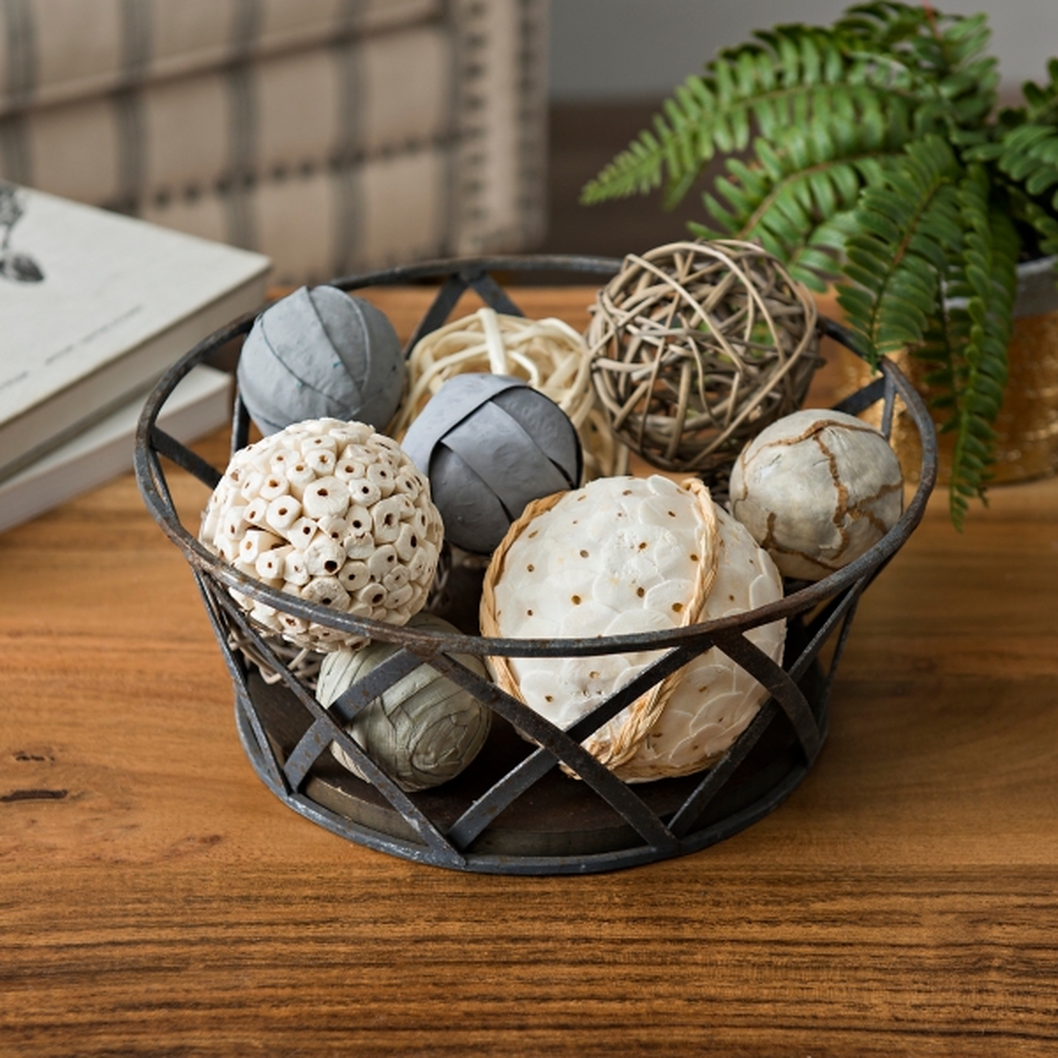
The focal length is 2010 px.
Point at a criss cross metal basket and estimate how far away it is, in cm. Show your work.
Position in the image: (524, 766)
Endpoints: (214, 625), (827, 709)
Apparent size = √((827 − 214)² + (709 − 625)²) = 619 px
Physical size ≈ 22.3 cm
Depth = focal length × physical size / apparent size = 2010 × 22.3 / 619 = 72.4 cm
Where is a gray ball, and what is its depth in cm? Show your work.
Position in the image: (409, 715)
Endpoints: (327, 656), (473, 759)
Apparent size = √((473 − 327)² + (759 − 656)²) = 179 px
Physical size ≈ 6.3 cm
Depth = focal length × physical size / apparent size = 2010 × 6.3 / 179 = 70.7 cm
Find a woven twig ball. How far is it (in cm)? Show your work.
Position in the image: (700, 350)
Endpoints: (619, 436), (782, 265)
Apparent size = √((782 − 619)² + (436 − 265)²) = 236 px
Physical size ≈ 9.4 cm
Depth = focal length × physical size / apparent size = 2010 × 9.4 / 236 = 80.1 cm
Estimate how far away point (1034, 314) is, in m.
0.909
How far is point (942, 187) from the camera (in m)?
0.898
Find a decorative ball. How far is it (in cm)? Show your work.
Position in the image: (633, 593)
Endpoints: (563, 494), (711, 759)
Apparent size = √((711 − 563)² + (759 − 494)²) = 304 px
Physical size ≈ 10.5 cm
Depth = focal length × physical size / apparent size = 2010 × 10.5 / 304 = 69.4 cm
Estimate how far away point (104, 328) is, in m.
0.971
